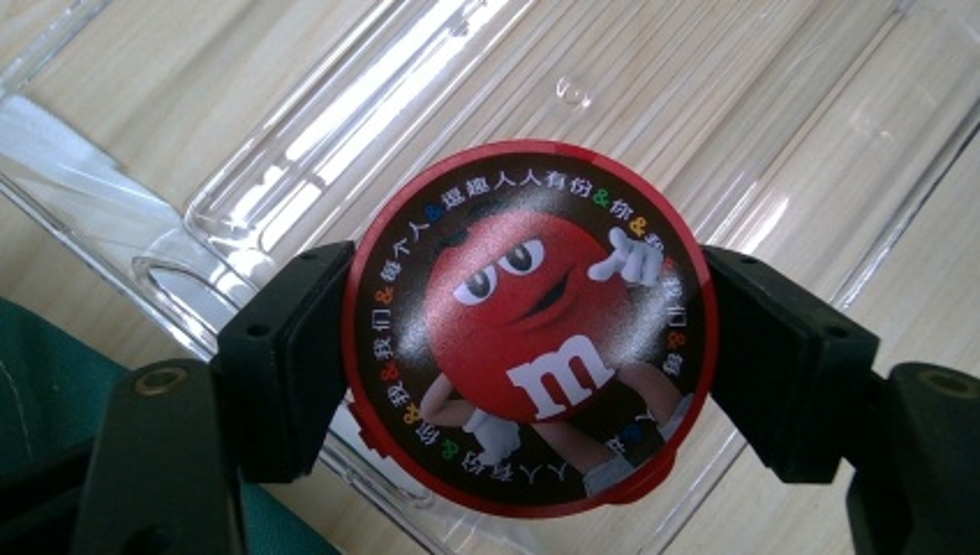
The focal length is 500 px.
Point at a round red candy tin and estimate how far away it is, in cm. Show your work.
Location: (532, 313)
Edge pixels: (529, 142), (529, 516)
Apparent span = 516 − 142 = 374 px
Actual span ≈ 6.0 cm
Depth = focal length × actual span ÷ apparent span = 500 × 6.0 ÷ 374 = 8.0 cm
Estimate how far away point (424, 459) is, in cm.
7.9
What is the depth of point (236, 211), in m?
0.177
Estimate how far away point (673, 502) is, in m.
0.179
